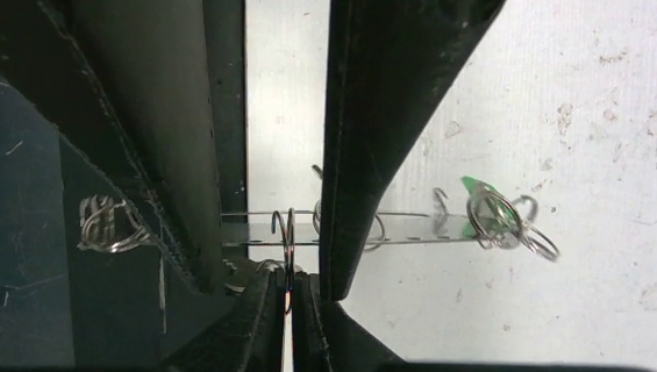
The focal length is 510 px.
Camera distance of pixel (280, 59)? Tell me briefly.
Approximately 14.0 inches.
Does the camera see pixel (631, 167) from a shorter distance than pixel (162, 120)?
no
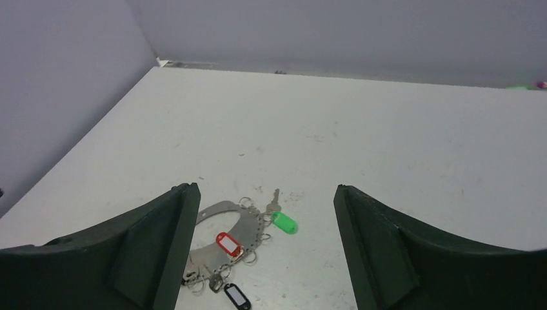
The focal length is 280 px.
Camera distance of pixel (160, 245)? Tell me briefly.
Approximately 4.0 inches.
Does the camera see pixel (517, 294) from a shorter distance than pixel (20, 221)?
yes
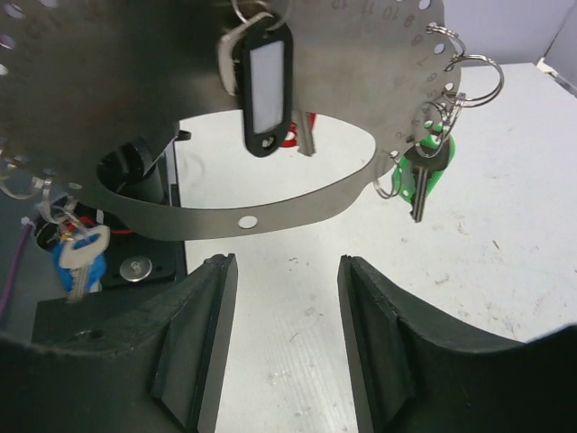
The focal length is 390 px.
Camera distance of pixel (365, 140)? Tell me briefly.
Approximately 22.2 inches.
Does the camera see pixel (518, 32) from a shorter distance than pixel (130, 163)?
no
